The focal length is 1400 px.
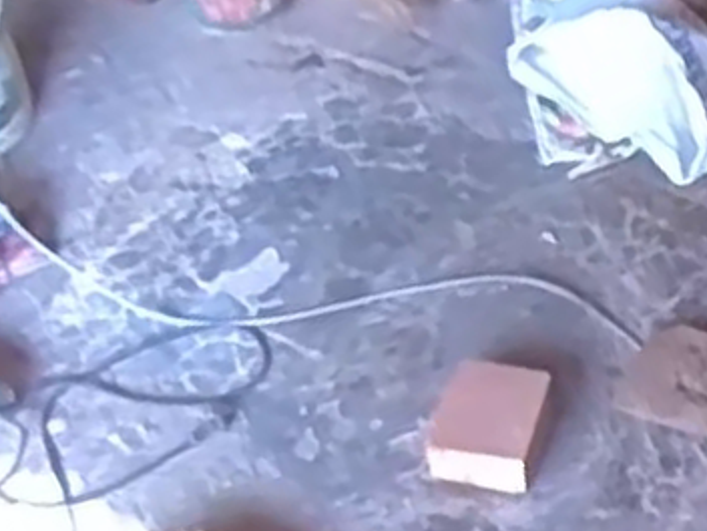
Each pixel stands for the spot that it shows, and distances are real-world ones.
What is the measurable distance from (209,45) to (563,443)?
42.66 inches

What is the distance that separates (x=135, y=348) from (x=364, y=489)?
0.421m

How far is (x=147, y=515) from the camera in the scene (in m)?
1.793

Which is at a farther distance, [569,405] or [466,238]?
[466,238]

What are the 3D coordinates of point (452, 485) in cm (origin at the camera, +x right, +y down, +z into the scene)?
(12.4, 27.6, 174.3)

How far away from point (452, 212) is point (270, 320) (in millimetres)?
344

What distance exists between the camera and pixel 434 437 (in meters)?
1.789

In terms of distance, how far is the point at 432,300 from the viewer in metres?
1.967

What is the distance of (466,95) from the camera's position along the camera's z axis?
7.744 feet

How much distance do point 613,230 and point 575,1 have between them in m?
0.445

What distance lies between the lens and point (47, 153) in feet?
7.581

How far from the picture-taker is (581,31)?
2189mm

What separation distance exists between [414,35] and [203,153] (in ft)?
1.435

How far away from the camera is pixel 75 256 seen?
215.6cm

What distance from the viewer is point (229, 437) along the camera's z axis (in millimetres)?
1855

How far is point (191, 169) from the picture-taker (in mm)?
2265

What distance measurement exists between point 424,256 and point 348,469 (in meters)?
0.384

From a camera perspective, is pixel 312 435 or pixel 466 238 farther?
pixel 466 238

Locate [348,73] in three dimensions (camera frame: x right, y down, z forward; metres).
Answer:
(-0.005, -0.319, 2.384)

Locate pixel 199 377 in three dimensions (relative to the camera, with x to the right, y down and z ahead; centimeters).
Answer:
(-20.8, 15.4, 195.2)

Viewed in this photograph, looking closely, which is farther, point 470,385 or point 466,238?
point 466,238
